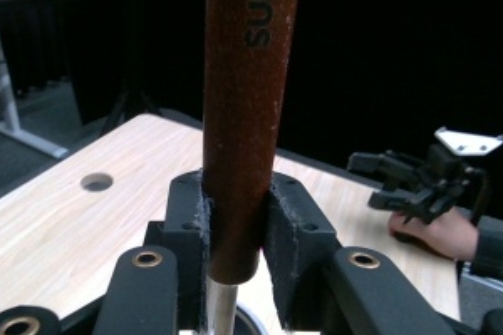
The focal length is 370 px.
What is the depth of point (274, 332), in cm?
39.1
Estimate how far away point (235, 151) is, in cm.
8.2
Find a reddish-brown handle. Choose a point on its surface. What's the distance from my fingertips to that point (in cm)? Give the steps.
Where the fingertips would meet: pixel (232, 203), depth ≈ 11.4 cm
Reddish-brown handle: pixel (252, 4), depth ≈ 7.1 cm
Ahead = object depth - fingertip depth = 7.1 - 11.4 = -4.3 cm
Right of the fingertips ≈ 0.0 cm
Down from the fingertips ≈ -4.2 cm
Total distance = √(ahead² + right² + down²) = √((-4.3)² + 0.0² + (-4.2)²) = 6.0 cm
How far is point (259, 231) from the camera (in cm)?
9.5
